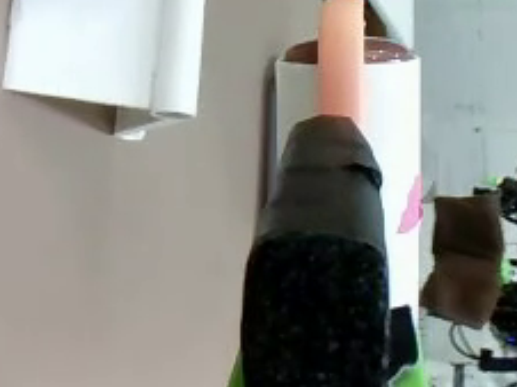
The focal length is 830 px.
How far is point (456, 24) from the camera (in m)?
4.044
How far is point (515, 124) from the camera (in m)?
3.869
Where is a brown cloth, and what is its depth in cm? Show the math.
Location: (465, 282)
Edges: (456, 322), (475, 195)
Size in the image = √((475 − 456)² + (322 − 195)²) = 128 px
Physical size ≈ 14.7 cm
Depth = focal length × physical size ÷ size in the image = 830 × 14.7 ÷ 128 = 95.3 cm
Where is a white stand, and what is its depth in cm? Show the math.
Location: (108, 8)
Edges: (9, 23), (203, 43)
Size in the image = √((203 − 9)² + (43 − 23)²) = 195 px
Physical size ≈ 11.1 cm
Depth = focal length × physical size ÷ size in the image = 830 × 11.1 ÷ 195 = 47.2 cm
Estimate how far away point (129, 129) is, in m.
0.547
